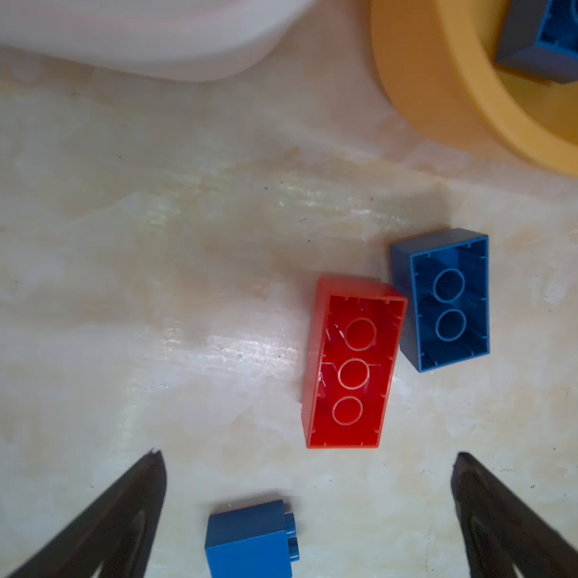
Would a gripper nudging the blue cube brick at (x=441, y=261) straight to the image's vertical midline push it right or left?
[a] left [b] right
[a] left
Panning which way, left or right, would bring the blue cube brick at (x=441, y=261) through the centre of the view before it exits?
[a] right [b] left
[a] right
